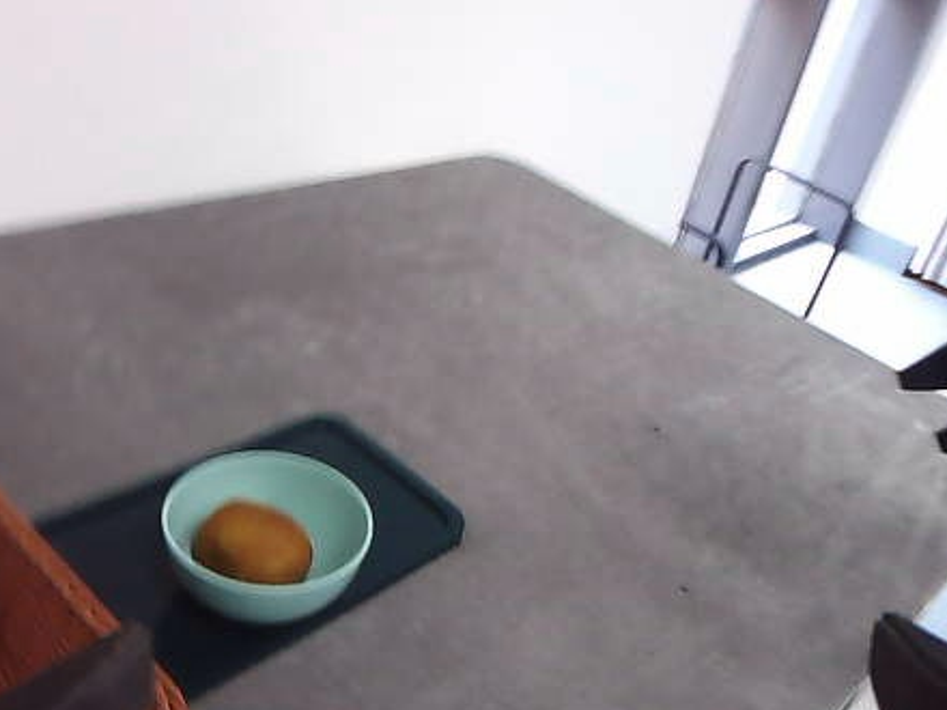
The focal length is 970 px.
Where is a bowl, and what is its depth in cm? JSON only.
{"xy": [295, 485], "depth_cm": 62.9}
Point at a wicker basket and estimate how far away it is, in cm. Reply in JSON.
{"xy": [41, 616], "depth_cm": 49.6}
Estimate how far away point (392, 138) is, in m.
1.185
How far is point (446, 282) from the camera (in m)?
0.991
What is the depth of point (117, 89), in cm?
87.9
